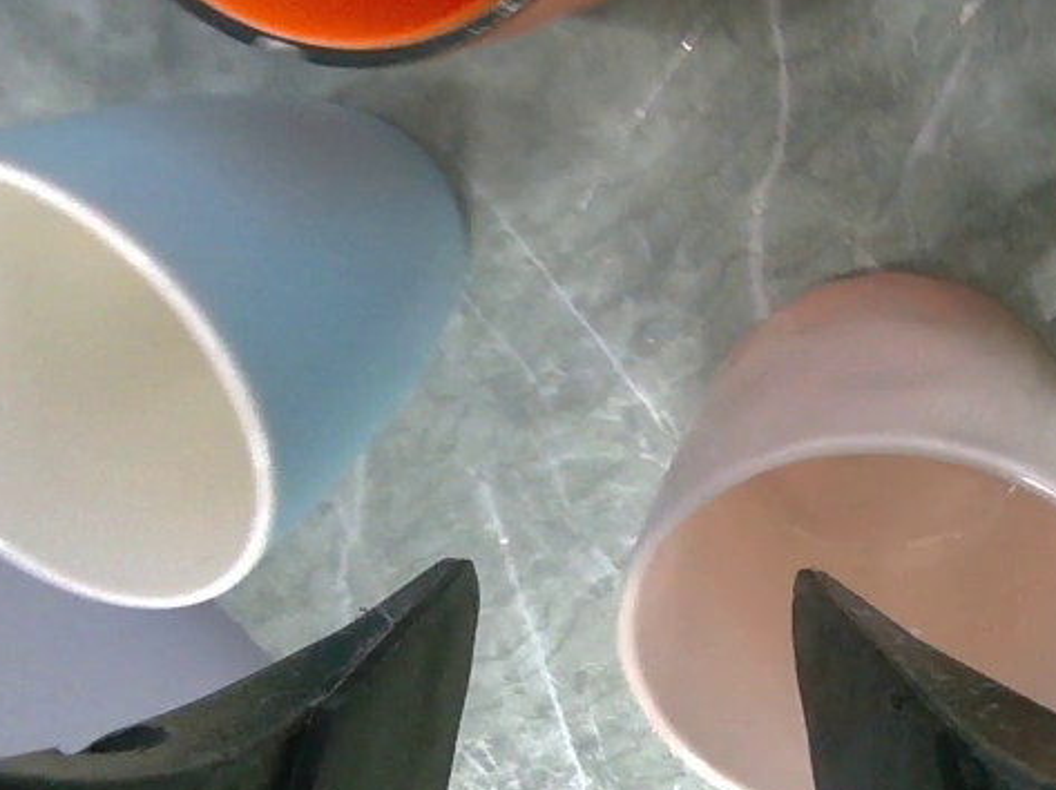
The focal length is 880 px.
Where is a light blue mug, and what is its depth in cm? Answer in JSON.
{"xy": [193, 295], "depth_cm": 12.3}
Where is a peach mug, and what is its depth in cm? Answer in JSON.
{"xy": [894, 440], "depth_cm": 12.4}
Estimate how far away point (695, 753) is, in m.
0.166
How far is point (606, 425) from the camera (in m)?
0.239
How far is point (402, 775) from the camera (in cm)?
10.2
